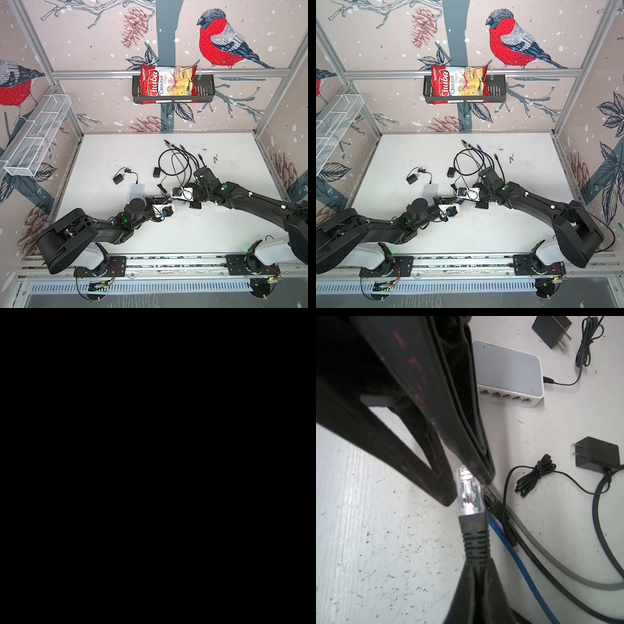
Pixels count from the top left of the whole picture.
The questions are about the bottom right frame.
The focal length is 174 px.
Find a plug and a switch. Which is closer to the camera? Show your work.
Plug: pixel (470, 497), depth ≈ 8.4 cm
Switch: pixel (509, 366), depth ≈ 23.1 cm
Depths: 8.4 < 23.1
Closer to the camera: plug
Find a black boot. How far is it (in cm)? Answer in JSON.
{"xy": [475, 540], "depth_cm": 8.0}
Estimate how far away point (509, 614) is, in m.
0.060
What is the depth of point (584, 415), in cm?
27.4
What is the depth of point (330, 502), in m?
0.163
